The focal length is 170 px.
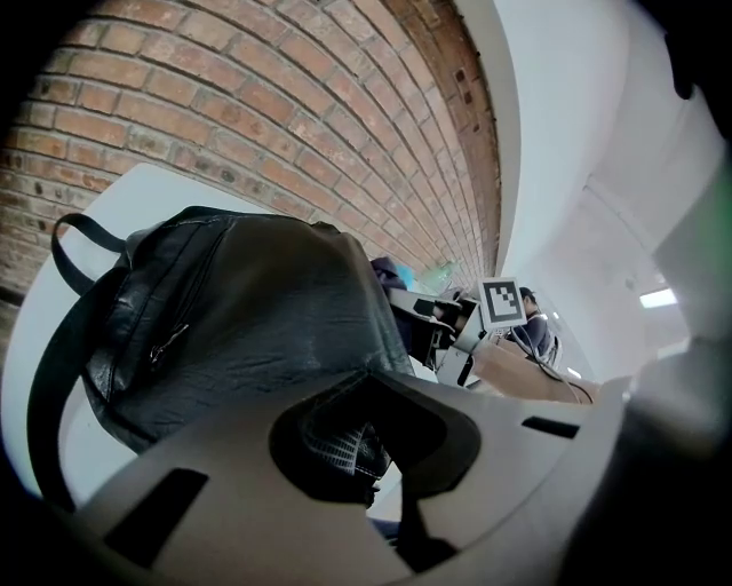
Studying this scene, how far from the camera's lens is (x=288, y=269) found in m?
0.146

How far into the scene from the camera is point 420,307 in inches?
8.41

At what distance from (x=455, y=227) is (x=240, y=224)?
933 millimetres

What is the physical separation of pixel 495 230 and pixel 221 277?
58.48 inches

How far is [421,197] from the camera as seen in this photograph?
578mm

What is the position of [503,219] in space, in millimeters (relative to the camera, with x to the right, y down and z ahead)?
(825, -411, 832)

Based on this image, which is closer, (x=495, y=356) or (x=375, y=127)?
(x=495, y=356)

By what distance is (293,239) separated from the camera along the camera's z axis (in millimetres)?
159

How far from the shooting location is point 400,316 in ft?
0.769

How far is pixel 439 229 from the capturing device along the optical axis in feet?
2.570

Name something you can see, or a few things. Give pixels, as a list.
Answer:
- bag (253, 310)

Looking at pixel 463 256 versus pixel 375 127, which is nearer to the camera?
pixel 375 127

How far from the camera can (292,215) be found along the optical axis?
1.433ft

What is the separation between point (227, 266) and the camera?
0.131 m

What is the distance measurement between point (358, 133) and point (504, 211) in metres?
0.903

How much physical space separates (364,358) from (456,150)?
27.22 inches

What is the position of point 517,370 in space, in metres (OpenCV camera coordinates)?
(0.191, 0.104, 0.164)

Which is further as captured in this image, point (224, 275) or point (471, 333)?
point (471, 333)
